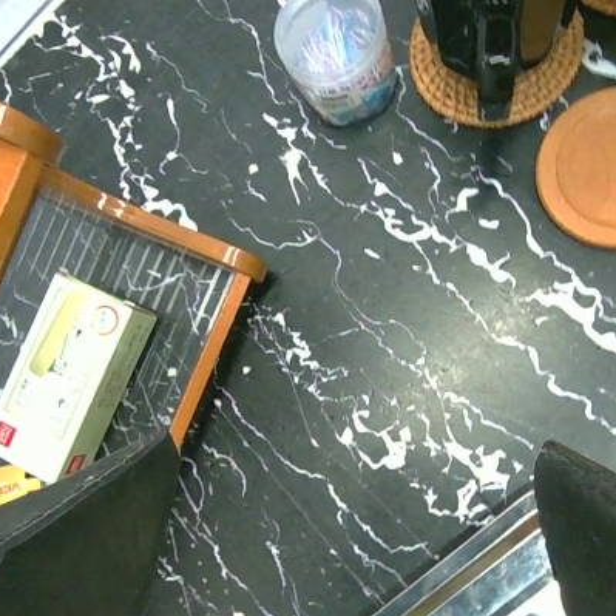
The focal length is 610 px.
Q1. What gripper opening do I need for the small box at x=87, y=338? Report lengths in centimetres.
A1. 6.0

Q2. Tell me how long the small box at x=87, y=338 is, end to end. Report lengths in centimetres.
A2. 11.1

